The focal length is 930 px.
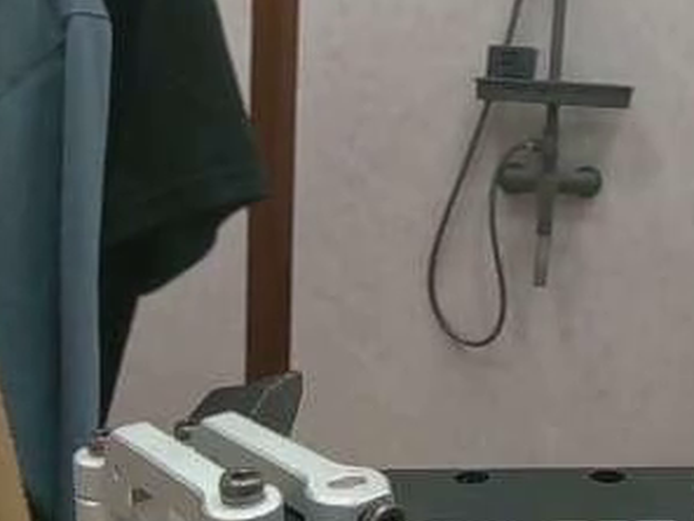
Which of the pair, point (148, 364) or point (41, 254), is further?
point (148, 364)

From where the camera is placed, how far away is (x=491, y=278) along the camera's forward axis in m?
1.783

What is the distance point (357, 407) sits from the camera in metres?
1.898

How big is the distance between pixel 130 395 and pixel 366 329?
1.673 feet

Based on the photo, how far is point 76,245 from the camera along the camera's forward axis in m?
0.522

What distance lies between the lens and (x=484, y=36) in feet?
5.595

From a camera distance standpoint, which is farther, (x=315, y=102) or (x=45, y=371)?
(x=315, y=102)

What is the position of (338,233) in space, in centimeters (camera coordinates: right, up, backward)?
(-1.1, 5.4, -184.4)

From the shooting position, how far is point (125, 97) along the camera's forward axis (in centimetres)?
55.8

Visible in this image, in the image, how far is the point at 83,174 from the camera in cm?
52.0

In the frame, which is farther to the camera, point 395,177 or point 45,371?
point 395,177

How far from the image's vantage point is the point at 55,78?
0.516 m

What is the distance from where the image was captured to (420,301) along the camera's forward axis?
182.6 cm

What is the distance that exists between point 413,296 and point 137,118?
4.283ft

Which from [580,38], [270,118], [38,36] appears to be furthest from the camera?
[580,38]

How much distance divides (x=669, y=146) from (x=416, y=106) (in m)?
0.484

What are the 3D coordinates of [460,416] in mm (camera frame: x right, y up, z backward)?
(229, -306, -1848)

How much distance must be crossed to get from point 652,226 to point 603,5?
0.423 metres

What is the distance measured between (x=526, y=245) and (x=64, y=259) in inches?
52.21

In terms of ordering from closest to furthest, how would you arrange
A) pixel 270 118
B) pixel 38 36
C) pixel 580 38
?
1. pixel 38 36
2. pixel 270 118
3. pixel 580 38

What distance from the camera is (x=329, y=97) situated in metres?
1.802

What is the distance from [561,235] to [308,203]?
1.637 ft

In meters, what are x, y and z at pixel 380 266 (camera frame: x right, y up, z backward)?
(0.072, -0.010, -1.834)
